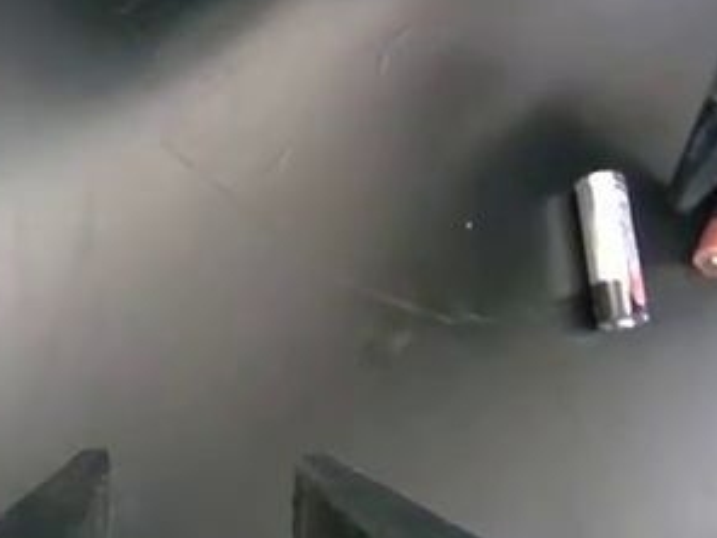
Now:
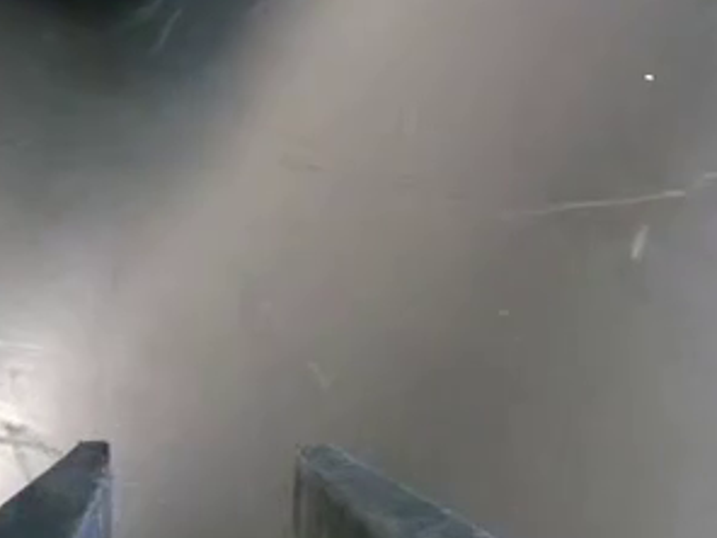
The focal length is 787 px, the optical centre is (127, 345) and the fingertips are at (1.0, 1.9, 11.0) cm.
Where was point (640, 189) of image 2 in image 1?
[422, 303]
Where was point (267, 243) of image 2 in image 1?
[124, 207]
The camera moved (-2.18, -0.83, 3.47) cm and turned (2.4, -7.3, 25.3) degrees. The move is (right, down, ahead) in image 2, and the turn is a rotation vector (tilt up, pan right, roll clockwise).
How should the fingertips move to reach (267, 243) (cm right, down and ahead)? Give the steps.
Match in image 1: (124, 207)
Lens distortion: small
Without the rotation = (124, 207) rotated by (-2.4, 7.3, -25.3) degrees = (170, 232)
Disparity in x = 170 - 267 = -97 px
Pixels from centre = 170 - 127 = 43 px
Depth = (focal length · move right - pixels from centre · move ahead) / disparity = (787 · (-2.18) - 43 · 3.47) / (-97) = (-1715.66 - 149.21) / (-97) = -1864.87 / (-97) = 19.2 cm
Right of the camera = (x - centre x) · depth / focal length = (267 - 127) · 19.2 / 787 = 3.4 cm
Down from the camera = (y - centre y) · depth / focal length = (243 - 345) · 19.2 / 787 = -2.5 cm
Offset = (right, down, depth) - fingertips = (3.4, -2.5, 19.2) - (1.0, 1.9, 11.0) = (2.4, -4.4, 8.2) cm
Between the fingers? no
